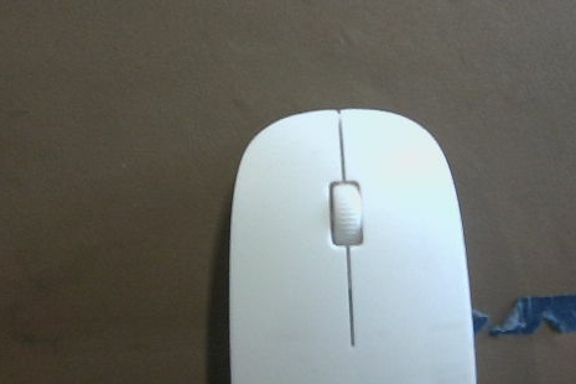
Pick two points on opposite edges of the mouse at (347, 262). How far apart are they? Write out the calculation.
Real size ≈ 5.5 cm
Edge pixels: (229, 262), (466, 262)
Size in pixels = 466 - 229 = 237 px
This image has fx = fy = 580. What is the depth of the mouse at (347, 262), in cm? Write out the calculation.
Distance from the camera = focal length * real size / size in pixels = 580 * 5.5 / 237 = 13.5 cm
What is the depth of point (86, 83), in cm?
16.3
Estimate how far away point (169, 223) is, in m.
0.158
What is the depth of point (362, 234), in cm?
13.4
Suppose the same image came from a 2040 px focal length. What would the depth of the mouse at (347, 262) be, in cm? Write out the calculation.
Distance from the camera = focal length * real size / size in pixels = 2040 * 5.5 / 237 = 47.3 cm
